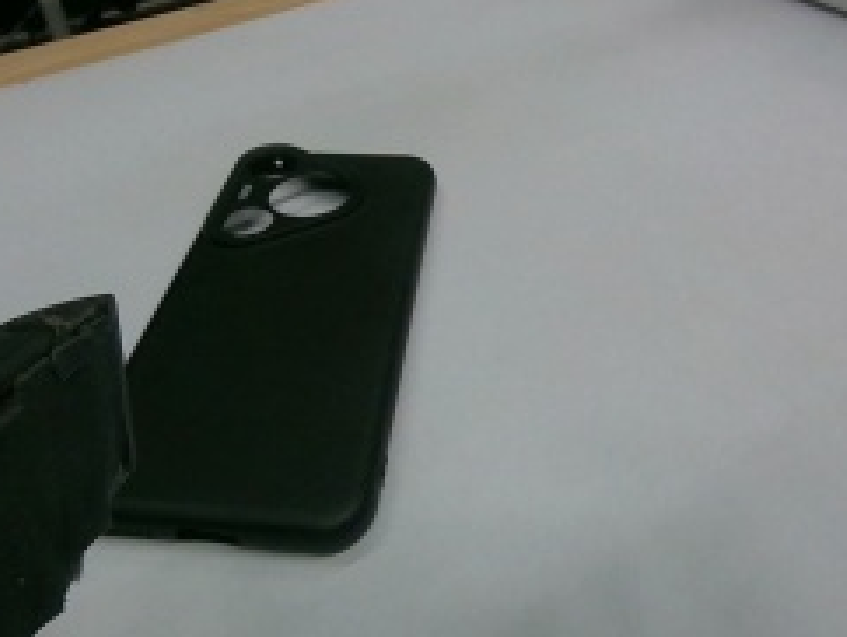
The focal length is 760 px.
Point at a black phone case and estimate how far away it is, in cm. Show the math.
Position in the image: (264, 369)
Edges: (151, 325), (396, 369)
Span in pixels = √((396 - 151)² + (369 - 325)²) = 249 px
True span ≈ 7.4 cm
Distance = focal length × true span / span in pixels = 760 × 7.4 / 249 = 22.6 cm
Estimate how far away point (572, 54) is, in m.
0.378
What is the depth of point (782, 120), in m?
0.323
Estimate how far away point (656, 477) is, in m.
0.191
